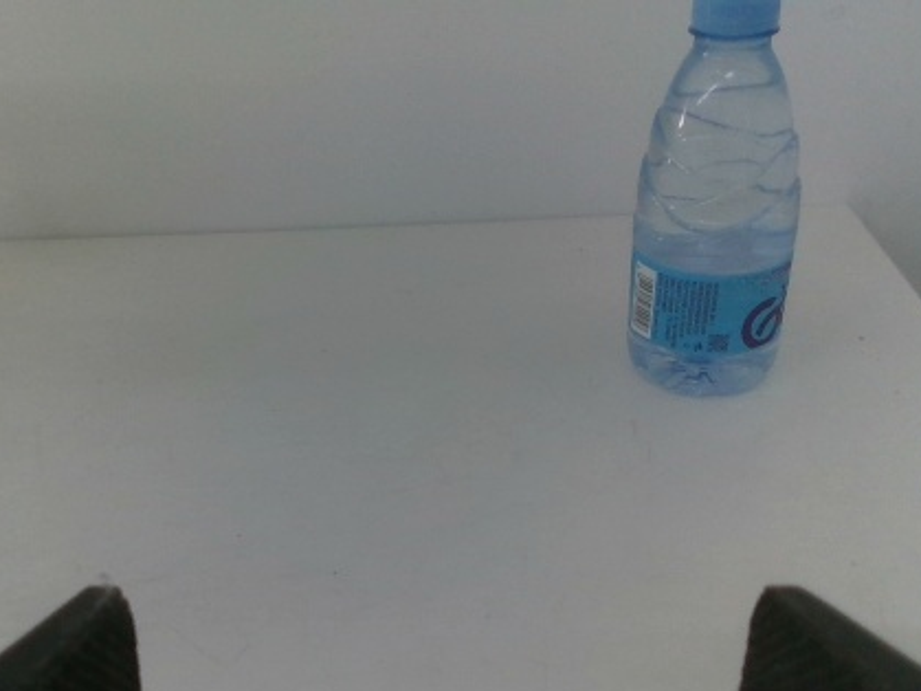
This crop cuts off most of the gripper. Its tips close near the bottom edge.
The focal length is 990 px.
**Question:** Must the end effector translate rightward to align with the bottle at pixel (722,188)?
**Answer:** yes

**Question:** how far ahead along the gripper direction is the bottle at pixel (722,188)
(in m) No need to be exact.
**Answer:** 0.30 m

